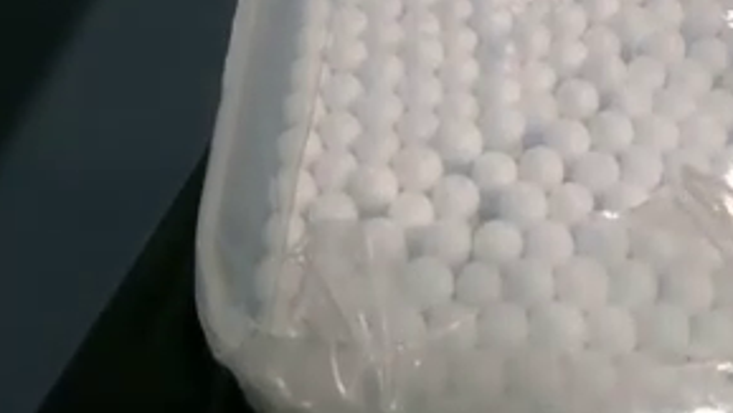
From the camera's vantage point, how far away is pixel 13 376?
0.170 meters

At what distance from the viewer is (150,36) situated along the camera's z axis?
0.681 feet

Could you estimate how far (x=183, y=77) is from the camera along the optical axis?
0.204 m

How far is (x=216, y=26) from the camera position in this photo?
0.674 ft

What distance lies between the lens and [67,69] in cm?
20.5

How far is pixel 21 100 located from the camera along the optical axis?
20.2cm

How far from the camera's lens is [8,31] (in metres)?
0.214
